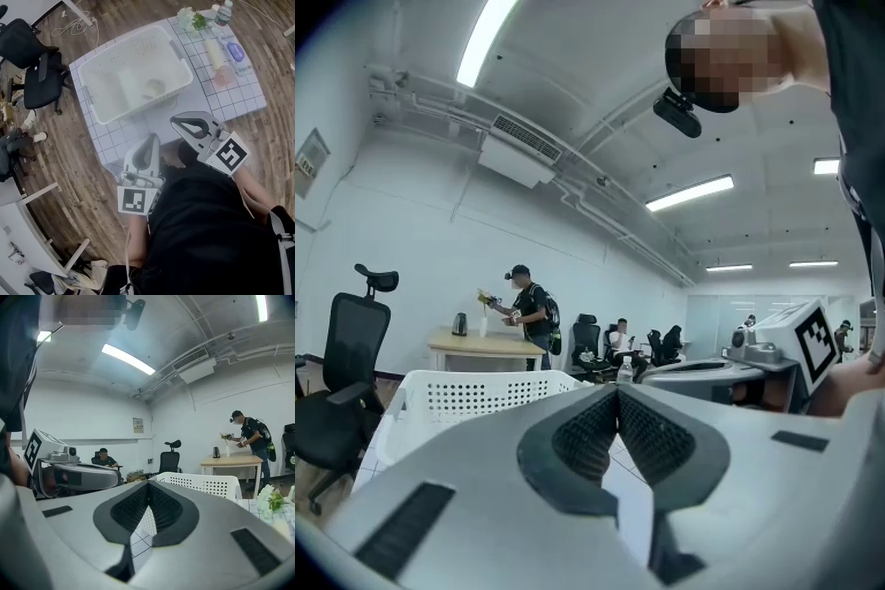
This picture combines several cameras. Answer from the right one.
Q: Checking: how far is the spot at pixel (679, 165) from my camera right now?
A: 2.09 meters.
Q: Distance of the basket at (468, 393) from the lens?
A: 0.31 meters.
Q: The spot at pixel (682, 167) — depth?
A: 2.12 meters.
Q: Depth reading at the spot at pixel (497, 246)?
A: 2.25 meters.
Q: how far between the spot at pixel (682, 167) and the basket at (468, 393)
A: 3.30 meters.
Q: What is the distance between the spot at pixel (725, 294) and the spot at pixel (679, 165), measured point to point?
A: 3.85 meters.
